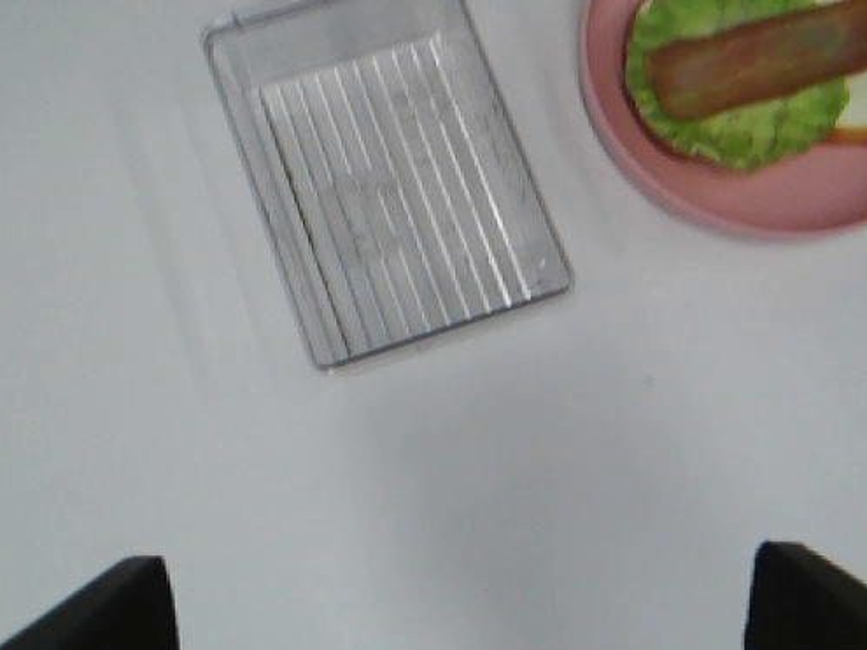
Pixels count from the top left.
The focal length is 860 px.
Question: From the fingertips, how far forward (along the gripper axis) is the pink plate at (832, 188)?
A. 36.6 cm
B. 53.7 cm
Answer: A

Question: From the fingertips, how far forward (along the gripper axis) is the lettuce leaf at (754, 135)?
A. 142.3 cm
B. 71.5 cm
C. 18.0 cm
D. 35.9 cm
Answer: D

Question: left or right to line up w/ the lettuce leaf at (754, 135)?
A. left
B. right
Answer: B

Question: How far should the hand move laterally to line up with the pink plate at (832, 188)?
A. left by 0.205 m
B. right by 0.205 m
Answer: B

